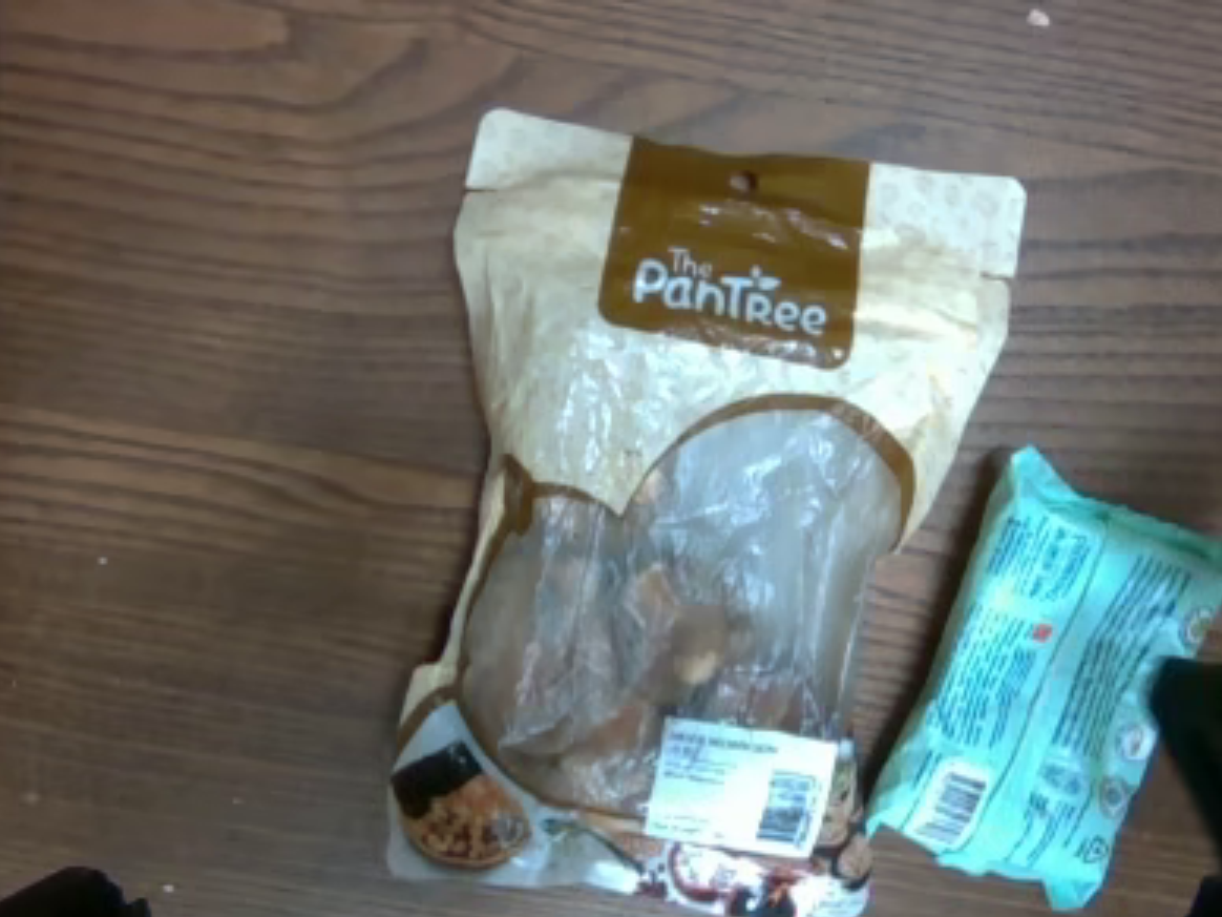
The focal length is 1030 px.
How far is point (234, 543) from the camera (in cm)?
31.2
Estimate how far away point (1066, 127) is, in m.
0.307
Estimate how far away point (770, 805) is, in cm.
29.1
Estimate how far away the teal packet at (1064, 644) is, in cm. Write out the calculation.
True size ≈ 11.6 cm
Edge pixels: (969, 870), (1123, 508)
Size in the image = √((1123 - 969)² + (870 - 508)²) = 393 px
Depth = focal length × true size / size in the image = 1030 × 11.6 / 393 = 30.4 cm
